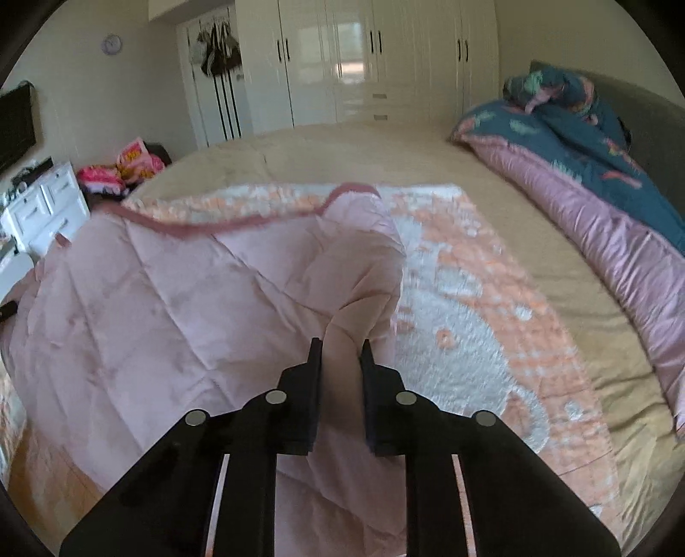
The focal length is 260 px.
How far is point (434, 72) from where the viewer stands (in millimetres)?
1649

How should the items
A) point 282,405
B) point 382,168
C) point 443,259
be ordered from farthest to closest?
1. point 382,168
2. point 443,259
3. point 282,405

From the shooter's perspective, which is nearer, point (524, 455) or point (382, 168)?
point (524, 455)

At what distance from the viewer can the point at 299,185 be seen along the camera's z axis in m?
0.535

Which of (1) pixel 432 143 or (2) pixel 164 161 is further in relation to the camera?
(2) pixel 164 161

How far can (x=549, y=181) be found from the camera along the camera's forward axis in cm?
40.9

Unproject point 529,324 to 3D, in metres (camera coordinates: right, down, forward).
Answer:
(0.213, 0.048, 0.237)

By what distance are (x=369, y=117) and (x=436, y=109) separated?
622 millimetres

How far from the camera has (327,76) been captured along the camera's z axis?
5.802 ft

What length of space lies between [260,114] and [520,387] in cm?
261.5

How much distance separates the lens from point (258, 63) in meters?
1.650

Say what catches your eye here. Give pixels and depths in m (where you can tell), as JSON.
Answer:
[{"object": "tan bed sheet", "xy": [343, 150], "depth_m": 0.807}, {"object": "pink blanket", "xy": [171, 300]}]

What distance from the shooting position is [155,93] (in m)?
1.638

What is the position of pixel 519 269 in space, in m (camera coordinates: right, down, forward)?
(0.252, -0.017, 0.307)

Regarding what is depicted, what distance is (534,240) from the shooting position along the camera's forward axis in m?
0.369

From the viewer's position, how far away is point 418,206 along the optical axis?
44.9 centimetres

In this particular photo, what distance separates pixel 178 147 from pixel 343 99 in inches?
75.43

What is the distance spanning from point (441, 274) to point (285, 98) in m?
2.365
